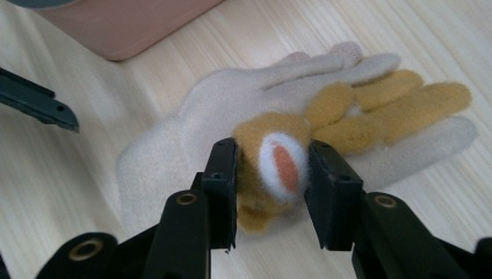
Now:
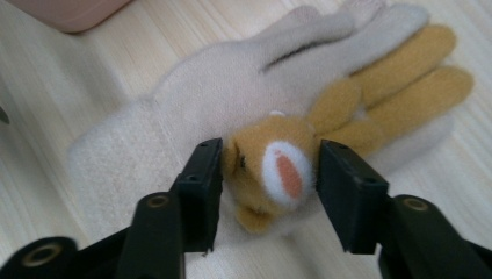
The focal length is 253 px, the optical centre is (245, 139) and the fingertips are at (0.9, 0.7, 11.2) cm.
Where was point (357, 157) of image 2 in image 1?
[337, 155]
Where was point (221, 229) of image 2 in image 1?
[238, 227]
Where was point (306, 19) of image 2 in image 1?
[301, 60]
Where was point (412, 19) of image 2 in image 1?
[387, 61]
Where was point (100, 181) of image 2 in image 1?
[134, 182]
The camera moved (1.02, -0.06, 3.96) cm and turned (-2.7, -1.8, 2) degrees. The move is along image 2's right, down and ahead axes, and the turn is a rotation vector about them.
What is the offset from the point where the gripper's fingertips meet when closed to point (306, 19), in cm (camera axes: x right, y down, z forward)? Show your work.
In image 1: (301, 60)
Lens distortion: small
Without the rotation = (301, 60) rotated by (2.7, 1.8, -2) degrees = (307, 44)
Parallax in y = 44 - 19 = 25 px
Pixels from centre = 44 - 139 = -95 px
Depth = (focal length * move down - pixels from centre * move ahead) / parallax = (253 * (-0.06) - (-95) * 3.96) / 25 = (-15.18 - (-376.2)) / 25 = 361.02 / 25 = 14.4 cm
Right of the camera = (x - centre x) * depth / focal length = (306 - 245) * 14.4 / 253 = 3.5 cm
Down from the camera = (y - centre y) * depth / focal length = (19 - 139) * 14.4 / 253 = -6.8 cm
From the fingertips = (right, down, depth) - fingertips = (3.5, -6.8, 14.4) - (0.9, 0.7, 11.2) = (2.6, -7.5, 3.2) cm
If I closed now, would that point be between the fingertips? no
